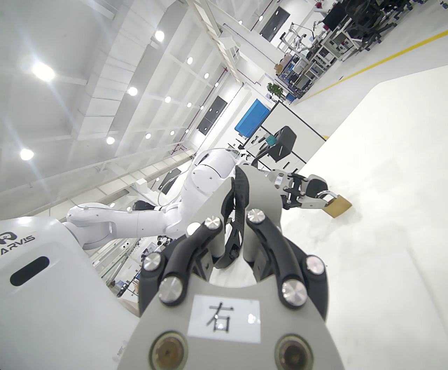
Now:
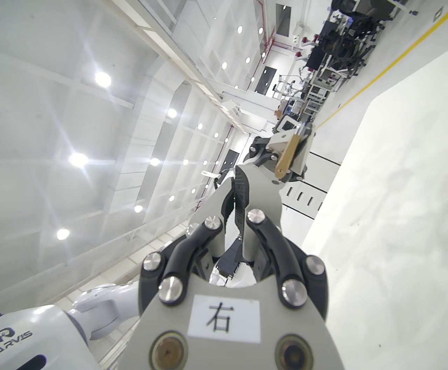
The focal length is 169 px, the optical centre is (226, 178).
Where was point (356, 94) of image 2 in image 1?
[359, 70]
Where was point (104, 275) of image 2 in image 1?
[72, 201]
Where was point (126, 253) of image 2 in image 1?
[95, 183]
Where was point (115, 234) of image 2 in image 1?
[84, 163]
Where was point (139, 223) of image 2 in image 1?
[110, 155]
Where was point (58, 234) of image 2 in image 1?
[21, 153]
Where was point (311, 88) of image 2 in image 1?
[320, 50]
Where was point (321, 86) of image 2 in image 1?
[331, 50]
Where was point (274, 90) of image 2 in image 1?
[281, 39]
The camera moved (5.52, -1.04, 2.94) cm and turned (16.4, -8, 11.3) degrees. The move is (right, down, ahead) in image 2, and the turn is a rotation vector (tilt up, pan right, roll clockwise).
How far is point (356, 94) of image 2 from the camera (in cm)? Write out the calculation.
In image 1: (359, 70)
Lens distortion: too large to triangulate
Depth by eye ≈ 297.4 cm
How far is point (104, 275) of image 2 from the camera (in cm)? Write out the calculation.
In image 1: (72, 201)
Lens distortion: too large to triangulate
Depth by eye ≈ 391.3 cm
